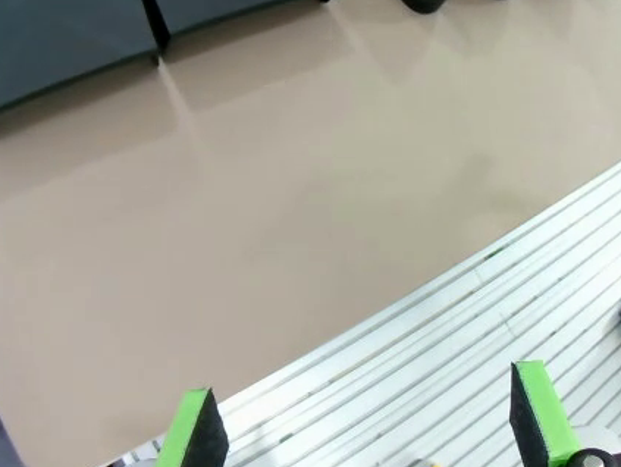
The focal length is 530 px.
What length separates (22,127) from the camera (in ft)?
1.686

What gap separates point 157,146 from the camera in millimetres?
541

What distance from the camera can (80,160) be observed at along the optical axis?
518 millimetres

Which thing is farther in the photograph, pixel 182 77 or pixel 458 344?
pixel 458 344

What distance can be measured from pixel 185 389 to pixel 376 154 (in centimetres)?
32.4

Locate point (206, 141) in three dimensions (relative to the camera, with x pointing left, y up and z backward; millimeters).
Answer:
(111, 97, -554)

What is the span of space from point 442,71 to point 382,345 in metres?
0.363

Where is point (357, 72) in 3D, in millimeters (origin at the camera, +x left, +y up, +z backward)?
(-54, 193, -621)

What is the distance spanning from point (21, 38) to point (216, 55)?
0.225 metres

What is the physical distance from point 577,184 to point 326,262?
1.205 feet

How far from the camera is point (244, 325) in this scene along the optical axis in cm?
50.6

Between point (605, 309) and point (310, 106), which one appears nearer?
point (310, 106)

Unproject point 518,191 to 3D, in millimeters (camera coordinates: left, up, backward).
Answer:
(-256, 52, -621)

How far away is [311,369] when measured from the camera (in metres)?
0.644

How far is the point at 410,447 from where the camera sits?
0.636 metres

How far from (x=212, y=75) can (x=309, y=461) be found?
46.6 cm

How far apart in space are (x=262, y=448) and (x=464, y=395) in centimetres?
27.7

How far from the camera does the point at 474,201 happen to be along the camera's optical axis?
0.602 meters

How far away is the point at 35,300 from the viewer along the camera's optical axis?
47.0 centimetres

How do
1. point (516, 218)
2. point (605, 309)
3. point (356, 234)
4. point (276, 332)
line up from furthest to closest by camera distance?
point (605, 309), point (516, 218), point (356, 234), point (276, 332)

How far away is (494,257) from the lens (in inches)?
29.24

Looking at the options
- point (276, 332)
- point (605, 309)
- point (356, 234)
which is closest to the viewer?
point (276, 332)

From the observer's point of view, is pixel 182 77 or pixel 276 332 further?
pixel 182 77
